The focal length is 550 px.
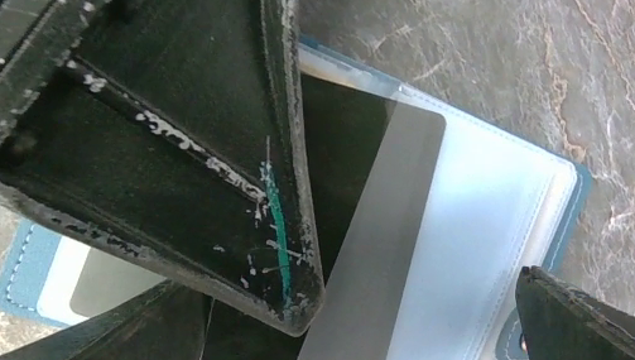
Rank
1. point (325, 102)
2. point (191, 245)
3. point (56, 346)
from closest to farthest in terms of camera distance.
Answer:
1. point (56, 346)
2. point (191, 245)
3. point (325, 102)

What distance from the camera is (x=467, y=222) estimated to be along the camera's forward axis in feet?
0.568

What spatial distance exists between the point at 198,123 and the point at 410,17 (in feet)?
0.292

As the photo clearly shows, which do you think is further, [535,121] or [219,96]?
[535,121]

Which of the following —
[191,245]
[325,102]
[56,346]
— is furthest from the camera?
[325,102]

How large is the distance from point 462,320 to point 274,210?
8.7cm

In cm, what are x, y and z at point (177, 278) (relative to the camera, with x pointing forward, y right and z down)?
(11.4, -2.8, 2.0)

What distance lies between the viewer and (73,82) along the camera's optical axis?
0.310 ft

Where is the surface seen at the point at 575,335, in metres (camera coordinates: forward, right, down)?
(0.103, 0.051, 0.031)

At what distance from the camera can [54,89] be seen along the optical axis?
0.309ft

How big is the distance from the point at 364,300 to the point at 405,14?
0.293 feet

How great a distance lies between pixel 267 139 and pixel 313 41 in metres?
0.061

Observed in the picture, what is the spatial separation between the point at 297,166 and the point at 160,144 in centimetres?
2.9

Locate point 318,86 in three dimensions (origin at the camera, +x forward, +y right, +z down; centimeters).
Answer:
(16.5, 0.1, -2.8)

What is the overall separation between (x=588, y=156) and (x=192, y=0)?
141 millimetres

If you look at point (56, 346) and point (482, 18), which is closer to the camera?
point (56, 346)

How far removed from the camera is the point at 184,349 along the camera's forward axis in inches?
5.05

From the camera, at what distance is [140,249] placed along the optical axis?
0.105m

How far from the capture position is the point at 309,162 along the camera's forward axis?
0.163 m

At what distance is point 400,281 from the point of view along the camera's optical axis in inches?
6.75

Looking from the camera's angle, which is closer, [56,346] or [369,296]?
[56,346]

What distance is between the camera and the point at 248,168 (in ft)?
0.381

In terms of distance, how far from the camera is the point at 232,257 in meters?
0.119
